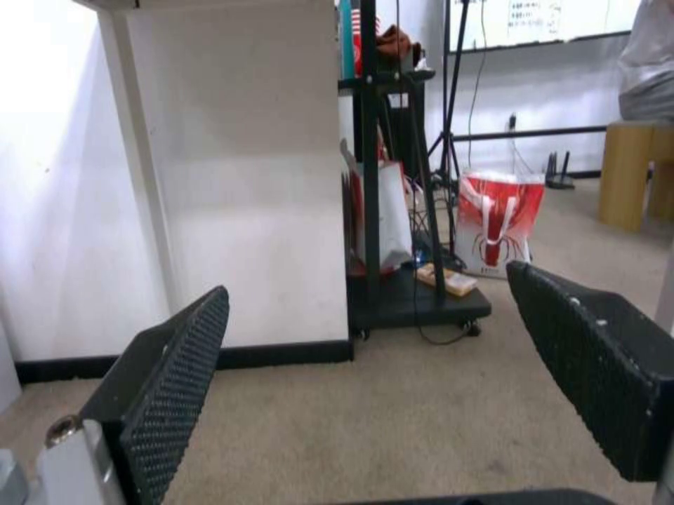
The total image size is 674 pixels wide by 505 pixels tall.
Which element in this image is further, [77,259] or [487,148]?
[487,148]

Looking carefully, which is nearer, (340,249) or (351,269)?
(340,249)

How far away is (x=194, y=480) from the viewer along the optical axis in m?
0.647

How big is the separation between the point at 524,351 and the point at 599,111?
265.9cm

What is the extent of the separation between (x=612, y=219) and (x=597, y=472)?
160.5 cm

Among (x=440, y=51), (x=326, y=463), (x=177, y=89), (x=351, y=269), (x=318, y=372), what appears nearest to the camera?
(x=326, y=463)

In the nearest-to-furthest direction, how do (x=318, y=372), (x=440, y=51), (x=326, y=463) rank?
1. (x=326, y=463)
2. (x=318, y=372)
3. (x=440, y=51)

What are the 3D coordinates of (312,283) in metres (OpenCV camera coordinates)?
(-0.072, 0.051, 0.891)

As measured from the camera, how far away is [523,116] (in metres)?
2.765

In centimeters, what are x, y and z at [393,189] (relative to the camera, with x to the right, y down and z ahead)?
(16.8, -16.0, 107.2)

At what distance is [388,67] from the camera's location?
0.910m

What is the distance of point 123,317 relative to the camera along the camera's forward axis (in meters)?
0.910

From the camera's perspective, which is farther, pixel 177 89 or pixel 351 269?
pixel 351 269

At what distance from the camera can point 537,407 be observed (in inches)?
29.74

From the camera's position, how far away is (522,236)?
1.247 meters

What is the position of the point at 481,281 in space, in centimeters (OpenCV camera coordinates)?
(54.8, 6.9, 131.9)

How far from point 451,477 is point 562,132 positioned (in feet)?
8.878

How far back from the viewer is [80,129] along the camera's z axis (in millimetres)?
792

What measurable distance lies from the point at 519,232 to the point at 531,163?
6.244 feet

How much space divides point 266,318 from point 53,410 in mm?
557

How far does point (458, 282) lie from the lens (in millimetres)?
1065

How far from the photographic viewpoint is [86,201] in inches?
32.77

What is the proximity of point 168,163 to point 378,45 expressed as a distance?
0.580 metres
